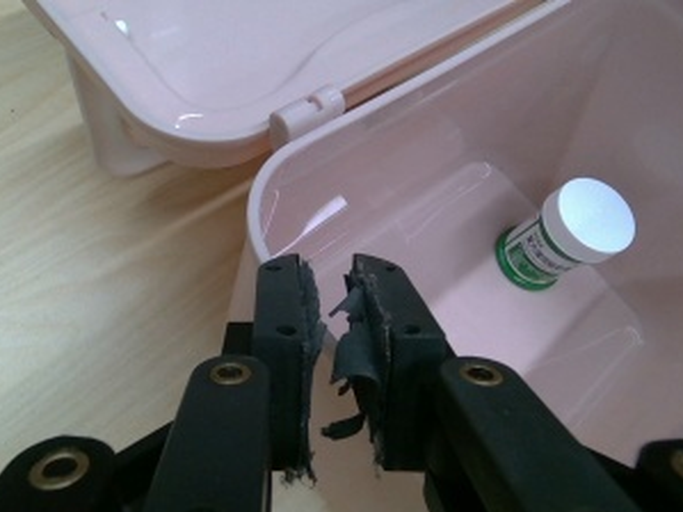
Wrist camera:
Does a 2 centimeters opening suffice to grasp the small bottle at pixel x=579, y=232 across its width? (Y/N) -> N
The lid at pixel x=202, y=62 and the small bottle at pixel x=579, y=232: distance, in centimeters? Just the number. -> 18
